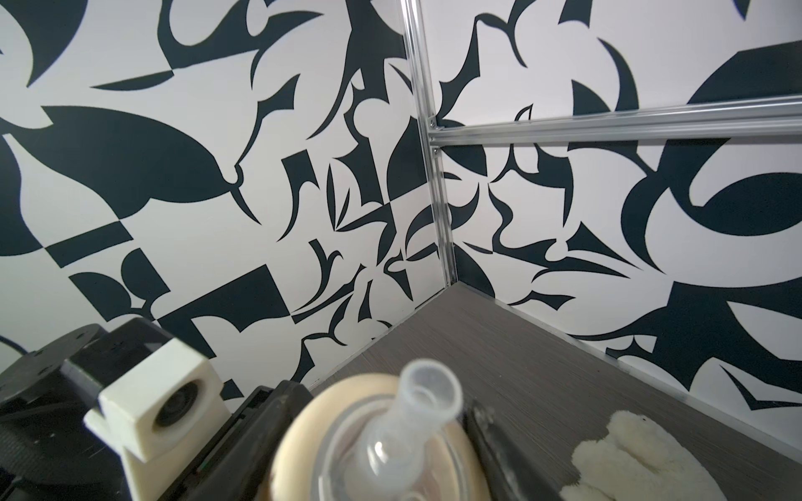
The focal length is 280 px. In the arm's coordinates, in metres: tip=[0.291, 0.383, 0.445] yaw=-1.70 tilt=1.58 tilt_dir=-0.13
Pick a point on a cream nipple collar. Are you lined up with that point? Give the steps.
Cream nipple collar: at (295, 447)
Where the gripper would land if lowered straight down: (388, 413)
Error right in the picture ≈ -0.022 m
Error up in the picture ≈ -0.017 m
Picture right, in the arm's axes = (cos(yaw), sin(yaw)) = (cos(-1.70), sin(-1.70)) = (-0.129, -0.992)
Picture up, in the arm's axes = (-sin(yaw), cos(yaw)) = (0.992, -0.129)
Move = error right × picture right + error up × picture up = -0.022 × (-0.129, -0.992) + (-0.017) × (0.992, -0.129) = (-0.014, 0.024) m
Goal = tip + move = (0.291, 0.383) + (-0.014, 0.024) = (0.277, 0.407) m
Length of the move = √((-0.014)² + 0.024²) = 0.028 m
Lined up (within 0.02 m)? 0.028 ≥ 0.02, so no
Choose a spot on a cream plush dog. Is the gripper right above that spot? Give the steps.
Cream plush dog: at (650, 456)
Where the gripper would land if lowered straight down: (388, 413)
Error right in the picture ≈ 0.223 m
Error up in the picture ≈ 0.127 m (measured in the arm's xy plane; from this camera angle, the point appears below the landing spot)
Picture right, in the arm's axes = (cos(yaw), sin(yaw)) = (cos(-1.70), sin(-1.70)) = (-0.129, -0.992)
Picture up, in the arm's axes = (-sin(yaw), cos(yaw)) = (0.992, -0.129)
Move = error right × picture right + error up × picture up = 0.223 × (-0.129, -0.992) + 0.127 × (0.992, -0.129) = (0.097, -0.238) m
Goal = tip + move = (0.291, 0.383) + (0.097, -0.238) = (0.388, 0.145) m
Length of the move = √(0.097² + (-0.238)²) = 0.257 m
Lined up (within 0.02 m)? 0.257 ≥ 0.02, so no
